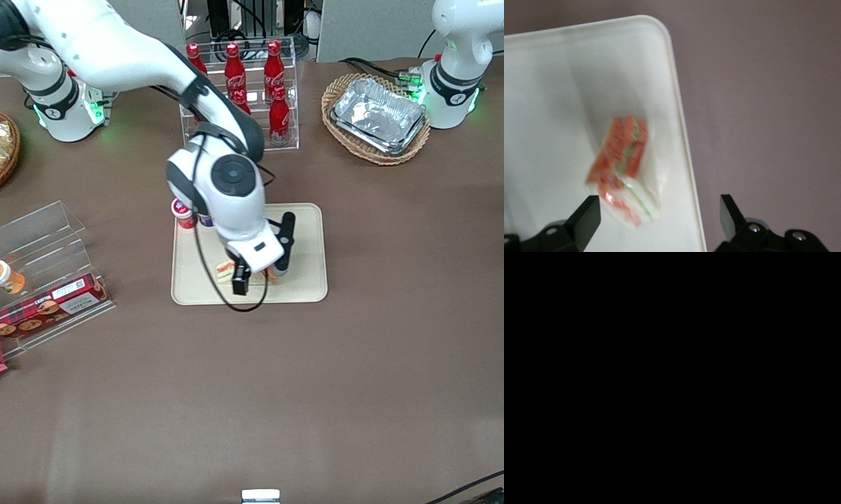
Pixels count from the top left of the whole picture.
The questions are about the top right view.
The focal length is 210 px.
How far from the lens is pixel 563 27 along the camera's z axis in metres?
0.254

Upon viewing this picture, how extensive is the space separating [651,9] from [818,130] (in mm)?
288

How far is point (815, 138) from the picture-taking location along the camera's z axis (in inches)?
11.60

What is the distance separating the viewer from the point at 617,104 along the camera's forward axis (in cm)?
26.9

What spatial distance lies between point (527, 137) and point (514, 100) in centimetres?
4.9

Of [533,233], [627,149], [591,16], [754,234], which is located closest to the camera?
[754,234]

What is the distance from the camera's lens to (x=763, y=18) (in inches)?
10.67

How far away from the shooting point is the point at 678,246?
295 millimetres

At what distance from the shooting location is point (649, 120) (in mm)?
274

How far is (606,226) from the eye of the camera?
0.933 feet

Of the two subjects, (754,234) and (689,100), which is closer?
(754,234)

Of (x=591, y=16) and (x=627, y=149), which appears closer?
(x=627, y=149)

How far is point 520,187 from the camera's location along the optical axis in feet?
0.891

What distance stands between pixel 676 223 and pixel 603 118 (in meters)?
0.180

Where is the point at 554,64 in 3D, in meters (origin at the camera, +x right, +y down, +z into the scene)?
(-0.150, -0.078, 0.259)

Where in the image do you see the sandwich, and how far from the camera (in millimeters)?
(626, 167), 193 millimeters

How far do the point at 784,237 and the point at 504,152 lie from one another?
32.1 centimetres

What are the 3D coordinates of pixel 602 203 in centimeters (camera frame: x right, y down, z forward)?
(-6.7, 7.5, 19.5)
